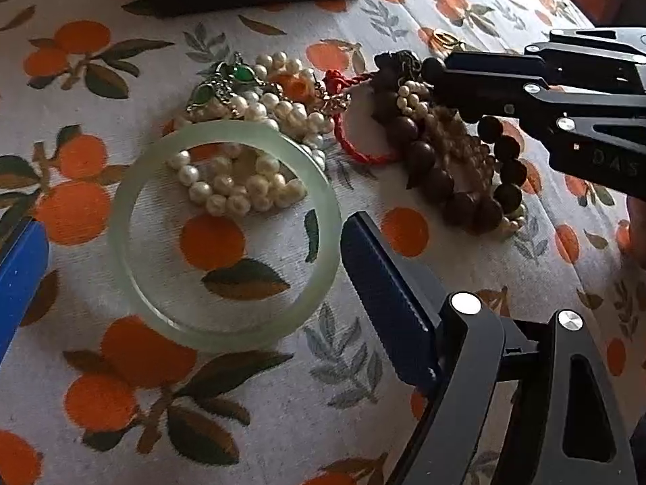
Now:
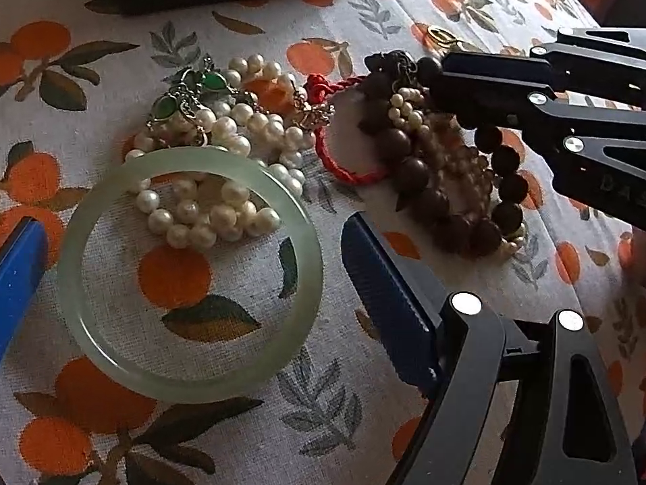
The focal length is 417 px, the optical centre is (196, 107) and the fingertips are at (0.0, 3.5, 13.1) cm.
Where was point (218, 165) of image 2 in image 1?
[253, 138]
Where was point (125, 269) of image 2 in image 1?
[168, 236]
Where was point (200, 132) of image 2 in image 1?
[234, 115]
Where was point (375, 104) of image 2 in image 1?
[385, 96]
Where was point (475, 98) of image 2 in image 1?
[476, 92]
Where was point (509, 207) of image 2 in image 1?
[509, 188]
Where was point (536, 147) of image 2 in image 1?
[533, 132]
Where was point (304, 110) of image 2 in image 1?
[323, 99]
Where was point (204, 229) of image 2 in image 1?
[240, 197]
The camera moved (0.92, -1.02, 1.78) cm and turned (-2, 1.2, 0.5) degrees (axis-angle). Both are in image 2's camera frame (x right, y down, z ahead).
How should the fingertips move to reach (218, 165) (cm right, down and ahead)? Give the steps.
Same point in image 1: (253, 138)
Lens distortion: small
Corrected for the turn = (253, 138) rotated by (2, -1.2, -0.5) degrees = (244, 123)
Disparity in y = 123 - 165 = -42 px
Pixels from centre = 123 - 107 = 16 px
Depth = (focal length * move down - pixels from centre * move ahead) / disparity = (417 * (-1.02) - 16 * 1.78) / (-42) = (-425.34 - 28.48) / (-42) = -453.82 / (-42) = 10.8 cm
Right of the camera = (x - centre x) * depth / focal length = (218 - 196) * 10.8 / 417 = 0.6 cm
Down from the camera = (y - centre y) * depth / focal length = (165 - 107) * 10.8 / 417 = 1.5 cm
From the fingertips = (right, down, depth) - fingertips = (0.6, 1.5, 10.8) - (0.0, 3.5, 13.1) = (0.6, -2.0, -2.3) cm
Between the fingers? no
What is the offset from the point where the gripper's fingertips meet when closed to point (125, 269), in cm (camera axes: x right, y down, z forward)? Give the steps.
Same point in image 1: (168, 236)
Lens distortion: too large to triangulate
Depth: about 11.5 cm
Right of the camera: about -2.1 cm
Down from the camera: about 4.8 cm
From the fingertips = (right, down, depth) - fingertips = (-2.1, 4.8, 11.5) - (0.0, 3.5, 13.1) = (-2.1, 1.3, -1.6) cm
Between the fingers? maybe
